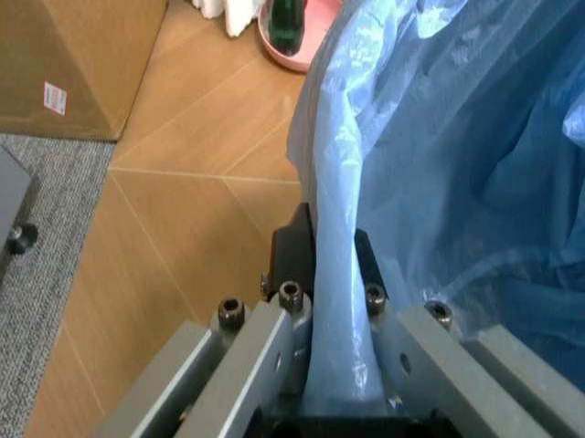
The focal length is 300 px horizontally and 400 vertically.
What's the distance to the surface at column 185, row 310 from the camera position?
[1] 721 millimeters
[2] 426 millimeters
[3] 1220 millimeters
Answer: 2
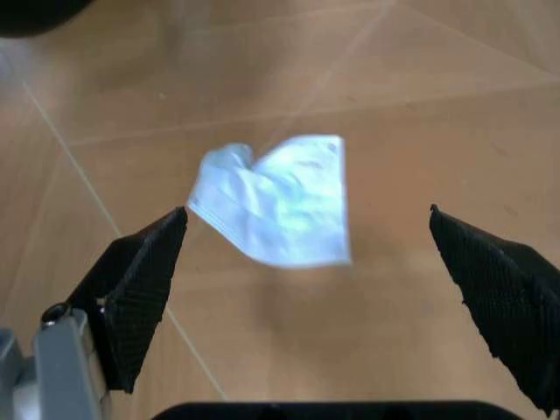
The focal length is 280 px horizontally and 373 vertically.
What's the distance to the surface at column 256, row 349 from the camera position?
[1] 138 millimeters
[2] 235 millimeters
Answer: 2
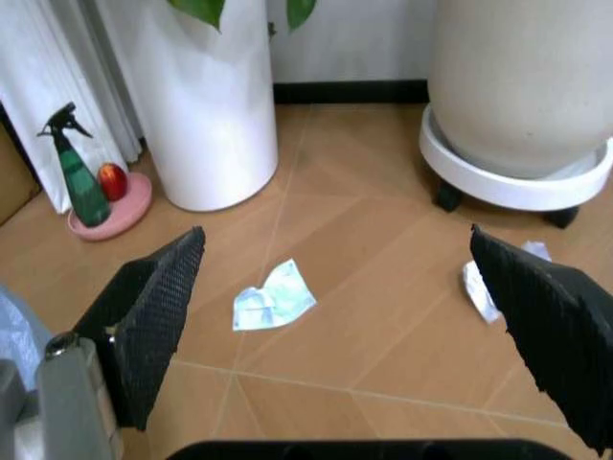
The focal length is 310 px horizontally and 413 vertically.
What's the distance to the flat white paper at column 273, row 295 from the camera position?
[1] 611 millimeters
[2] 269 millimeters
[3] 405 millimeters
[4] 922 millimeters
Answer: 1
